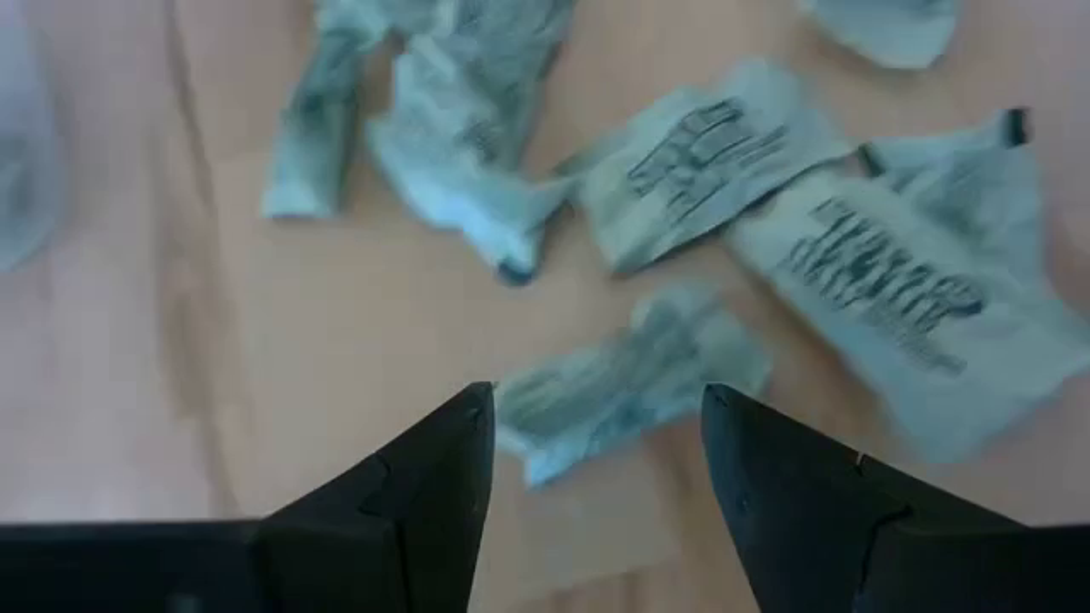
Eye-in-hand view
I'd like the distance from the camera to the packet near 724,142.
12.2 centimetres

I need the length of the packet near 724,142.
5.6 centimetres

